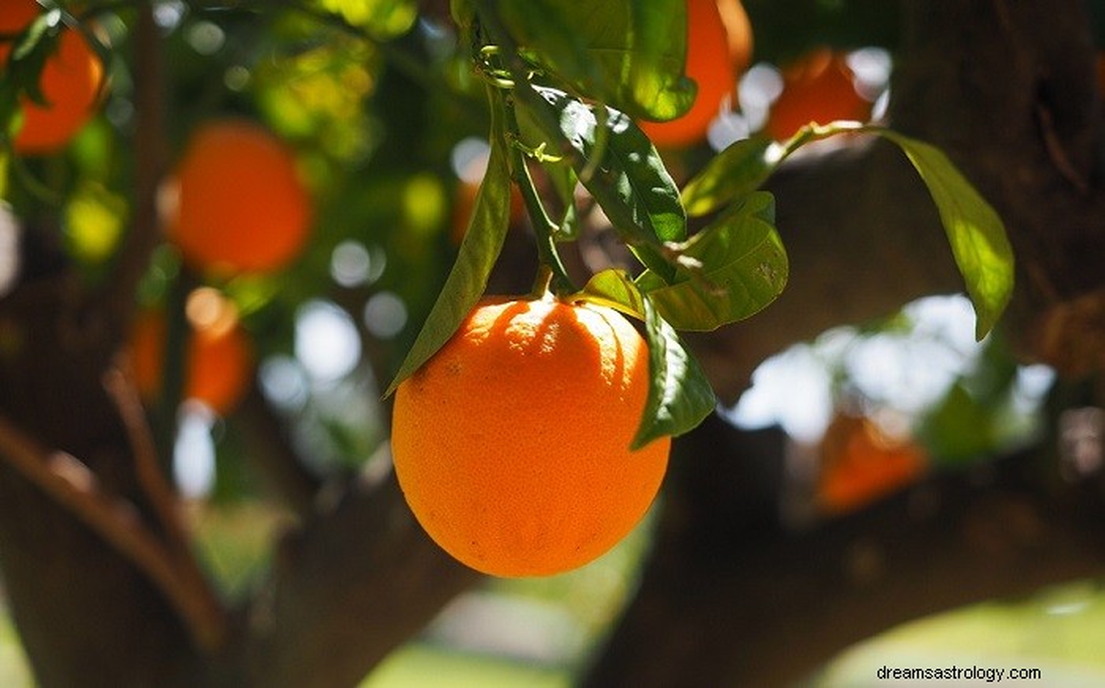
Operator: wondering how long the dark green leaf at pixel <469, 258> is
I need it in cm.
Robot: 8.2 centimetres.
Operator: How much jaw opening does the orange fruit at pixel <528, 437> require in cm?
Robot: 7.2 centimetres.
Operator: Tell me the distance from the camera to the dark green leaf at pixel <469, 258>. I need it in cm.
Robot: 52.3 centimetres.
